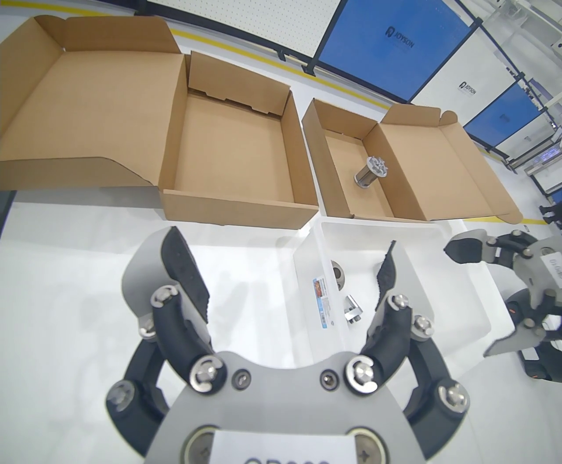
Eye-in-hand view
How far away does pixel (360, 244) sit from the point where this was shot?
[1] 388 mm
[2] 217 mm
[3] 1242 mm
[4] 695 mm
1
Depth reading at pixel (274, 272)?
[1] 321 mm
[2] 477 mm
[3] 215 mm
1
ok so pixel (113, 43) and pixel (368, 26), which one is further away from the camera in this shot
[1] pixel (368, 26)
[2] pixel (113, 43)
1
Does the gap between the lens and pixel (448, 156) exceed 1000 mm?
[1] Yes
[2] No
2
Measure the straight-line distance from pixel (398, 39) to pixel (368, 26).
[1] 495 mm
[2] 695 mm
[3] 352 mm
3
